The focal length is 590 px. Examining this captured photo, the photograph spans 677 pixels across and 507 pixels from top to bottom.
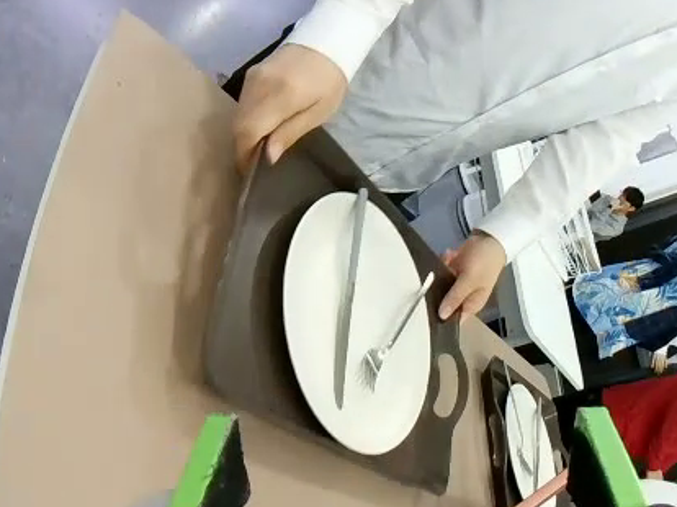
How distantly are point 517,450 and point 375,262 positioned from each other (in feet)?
1.60

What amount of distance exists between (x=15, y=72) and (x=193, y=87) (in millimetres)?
1029

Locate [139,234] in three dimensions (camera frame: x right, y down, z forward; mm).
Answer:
(-145, -14, 417)

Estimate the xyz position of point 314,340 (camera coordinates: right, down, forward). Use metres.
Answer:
(-0.021, 0.076, 0.512)

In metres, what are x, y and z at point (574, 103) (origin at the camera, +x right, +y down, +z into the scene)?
(0.278, -0.180, 0.652)

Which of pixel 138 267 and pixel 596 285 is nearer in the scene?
pixel 138 267

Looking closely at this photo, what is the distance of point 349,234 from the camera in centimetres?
61.0

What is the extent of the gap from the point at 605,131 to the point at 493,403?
1.457 ft

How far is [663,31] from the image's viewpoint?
0.55m

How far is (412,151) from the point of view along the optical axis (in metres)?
0.77

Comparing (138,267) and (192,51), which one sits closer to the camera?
(138,267)

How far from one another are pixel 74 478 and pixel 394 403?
35.7 centimetres

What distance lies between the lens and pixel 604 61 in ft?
1.93

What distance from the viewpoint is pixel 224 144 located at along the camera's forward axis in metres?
0.54

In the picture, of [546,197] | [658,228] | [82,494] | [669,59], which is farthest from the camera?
[658,228]

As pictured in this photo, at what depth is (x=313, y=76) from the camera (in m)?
0.47

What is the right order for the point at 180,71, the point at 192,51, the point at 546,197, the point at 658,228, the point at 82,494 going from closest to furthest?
the point at 82,494 → the point at 180,71 → the point at 546,197 → the point at 192,51 → the point at 658,228

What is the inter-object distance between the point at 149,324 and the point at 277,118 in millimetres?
191

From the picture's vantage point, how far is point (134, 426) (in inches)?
14.05

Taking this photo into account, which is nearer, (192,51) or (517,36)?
(517,36)

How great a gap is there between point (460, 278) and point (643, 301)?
1.56 meters

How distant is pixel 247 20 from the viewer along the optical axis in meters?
2.27

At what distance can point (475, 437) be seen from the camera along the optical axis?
81.4cm
